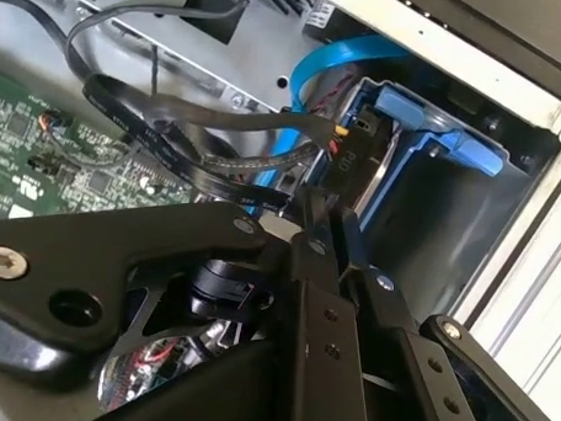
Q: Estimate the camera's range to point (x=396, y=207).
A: 0.307m
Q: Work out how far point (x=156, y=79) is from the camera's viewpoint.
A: 0.312m
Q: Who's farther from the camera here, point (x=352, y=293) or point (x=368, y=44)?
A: point (x=368, y=44)
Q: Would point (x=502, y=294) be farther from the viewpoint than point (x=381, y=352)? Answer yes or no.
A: yes
